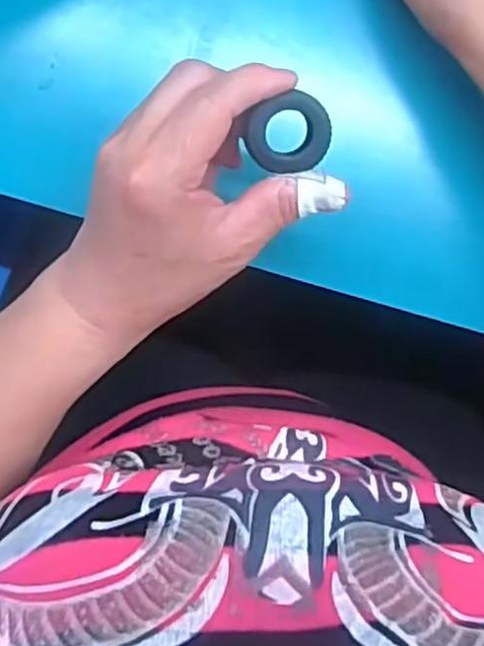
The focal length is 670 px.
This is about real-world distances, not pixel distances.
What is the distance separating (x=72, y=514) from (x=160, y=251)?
10.2 cm

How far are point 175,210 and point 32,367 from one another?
104mm

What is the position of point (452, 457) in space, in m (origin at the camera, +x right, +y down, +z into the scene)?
(0.164, 0.096, 0.547)

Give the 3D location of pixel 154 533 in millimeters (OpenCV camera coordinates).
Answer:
(-30, 71, 277)

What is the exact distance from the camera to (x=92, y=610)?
9.82 inches

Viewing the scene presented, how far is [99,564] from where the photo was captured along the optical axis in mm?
265

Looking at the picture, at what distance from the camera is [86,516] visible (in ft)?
0.927

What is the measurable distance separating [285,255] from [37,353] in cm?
13.9

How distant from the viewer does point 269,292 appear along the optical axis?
1.827 feet

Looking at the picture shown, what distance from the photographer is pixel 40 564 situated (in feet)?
0.876

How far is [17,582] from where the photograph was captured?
0.263 metres

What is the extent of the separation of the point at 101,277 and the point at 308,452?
0.496ft

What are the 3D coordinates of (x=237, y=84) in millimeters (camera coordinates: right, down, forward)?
(-2, -96, 256)

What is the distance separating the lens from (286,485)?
30.7 centimetres

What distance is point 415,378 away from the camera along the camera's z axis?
0.552 meters

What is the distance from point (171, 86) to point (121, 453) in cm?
17.0

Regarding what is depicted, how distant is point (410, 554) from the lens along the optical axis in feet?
0.911
